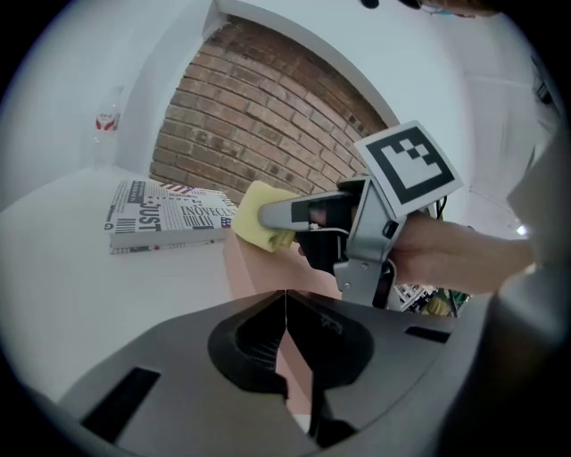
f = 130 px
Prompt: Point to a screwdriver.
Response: no screwdriver in view

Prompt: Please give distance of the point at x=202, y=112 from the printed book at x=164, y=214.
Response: 46.6 centimetres

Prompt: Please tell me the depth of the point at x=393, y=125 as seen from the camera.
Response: 47.3 centimetres

